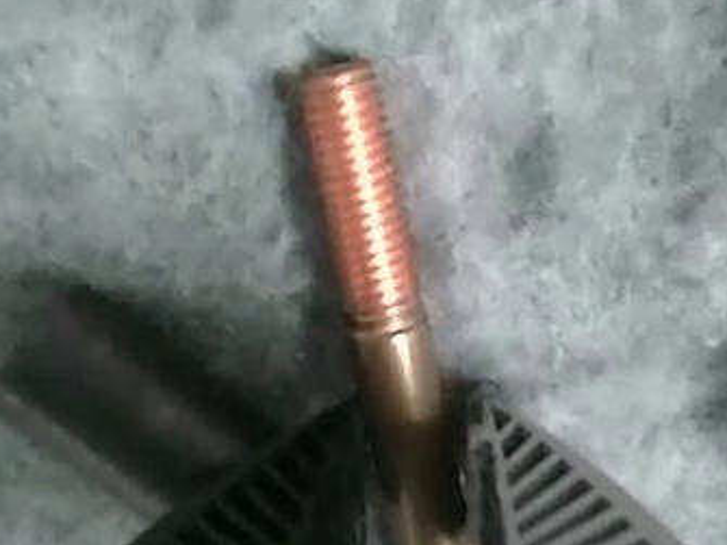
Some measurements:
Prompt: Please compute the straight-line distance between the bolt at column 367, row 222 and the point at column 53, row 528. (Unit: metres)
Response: 0.063 metres

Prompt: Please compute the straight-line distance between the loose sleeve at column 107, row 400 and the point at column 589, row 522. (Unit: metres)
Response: 0.054 metres

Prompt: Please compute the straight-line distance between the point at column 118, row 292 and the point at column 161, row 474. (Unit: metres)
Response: 0.023 metres

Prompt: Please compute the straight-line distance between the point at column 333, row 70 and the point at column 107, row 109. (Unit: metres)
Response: 0.027 metres

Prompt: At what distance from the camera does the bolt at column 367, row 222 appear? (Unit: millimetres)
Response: 105 millimetres

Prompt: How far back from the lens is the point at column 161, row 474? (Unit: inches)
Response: 4.4 inches

